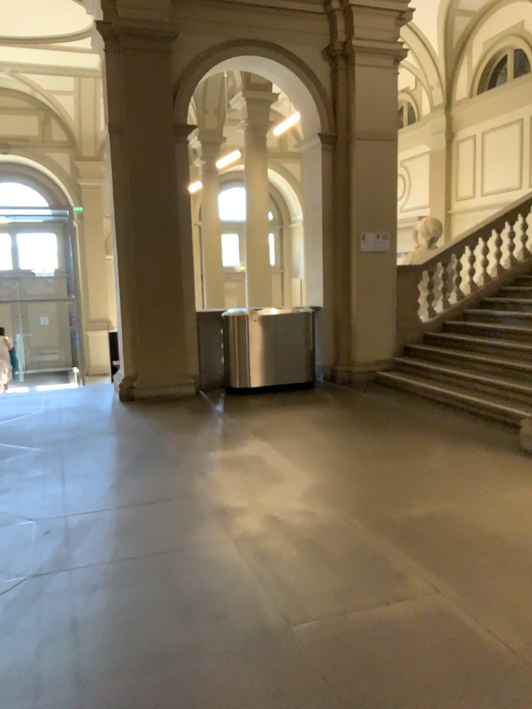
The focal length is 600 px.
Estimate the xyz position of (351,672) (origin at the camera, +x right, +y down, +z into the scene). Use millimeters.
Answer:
(305, 1152, 2141)

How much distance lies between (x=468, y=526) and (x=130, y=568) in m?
1.85

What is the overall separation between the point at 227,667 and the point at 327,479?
206 cm

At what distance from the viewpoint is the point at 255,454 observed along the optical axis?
4.73 metres

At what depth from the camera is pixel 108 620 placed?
8.24 ft

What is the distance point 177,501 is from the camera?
12.5ft

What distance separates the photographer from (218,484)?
4.08 m

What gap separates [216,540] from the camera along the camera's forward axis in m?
3.23

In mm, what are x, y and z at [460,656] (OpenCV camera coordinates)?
(719, 1133, 2221)

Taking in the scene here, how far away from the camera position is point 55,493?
402cm

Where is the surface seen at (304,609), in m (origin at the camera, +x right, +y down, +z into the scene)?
(0.16, 1.10, 2.55)

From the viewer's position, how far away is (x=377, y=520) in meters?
3.44

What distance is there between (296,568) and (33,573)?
130cm

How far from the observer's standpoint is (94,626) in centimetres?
247

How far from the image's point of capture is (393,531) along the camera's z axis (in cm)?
329
